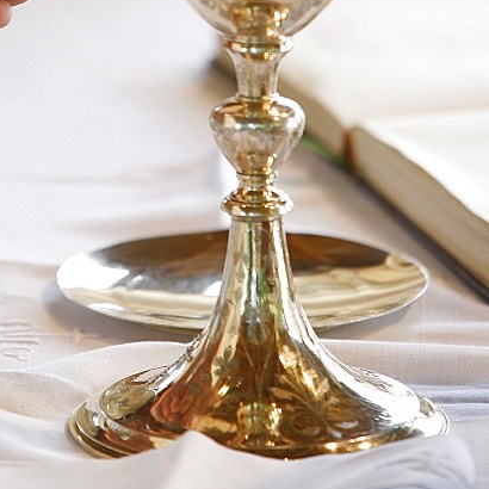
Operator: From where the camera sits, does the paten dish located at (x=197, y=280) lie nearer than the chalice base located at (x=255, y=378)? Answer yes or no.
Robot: No.
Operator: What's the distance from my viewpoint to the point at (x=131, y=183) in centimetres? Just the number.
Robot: 100.4
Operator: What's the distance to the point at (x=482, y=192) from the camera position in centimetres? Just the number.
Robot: 87.5
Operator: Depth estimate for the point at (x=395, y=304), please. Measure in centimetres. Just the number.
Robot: 82.7
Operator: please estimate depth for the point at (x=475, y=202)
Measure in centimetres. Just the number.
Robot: 86.6
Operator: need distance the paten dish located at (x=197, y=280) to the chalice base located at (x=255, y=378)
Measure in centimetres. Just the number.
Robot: 12.8
